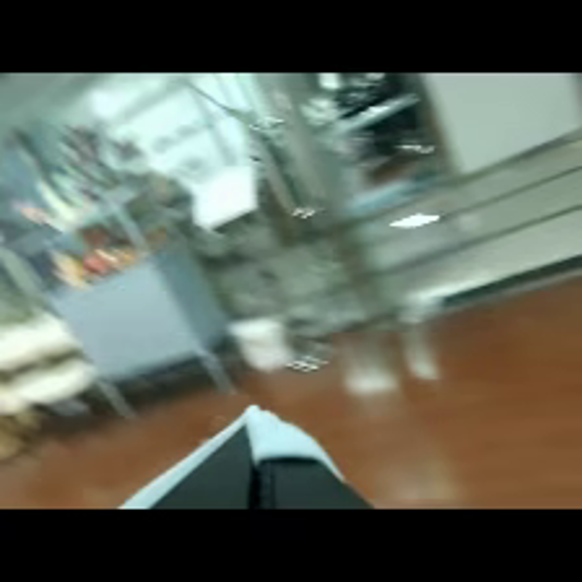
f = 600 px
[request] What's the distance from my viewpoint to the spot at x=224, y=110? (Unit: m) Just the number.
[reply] 3.56
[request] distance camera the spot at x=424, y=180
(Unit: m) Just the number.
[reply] 3.92
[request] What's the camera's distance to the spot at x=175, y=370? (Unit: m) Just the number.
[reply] 3.98
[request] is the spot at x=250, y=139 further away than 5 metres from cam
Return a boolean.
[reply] False
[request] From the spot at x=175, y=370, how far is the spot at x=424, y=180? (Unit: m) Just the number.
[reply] 2.07
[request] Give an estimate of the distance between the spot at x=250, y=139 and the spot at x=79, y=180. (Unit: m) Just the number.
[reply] 1.23
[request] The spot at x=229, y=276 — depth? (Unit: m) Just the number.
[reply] 3.84
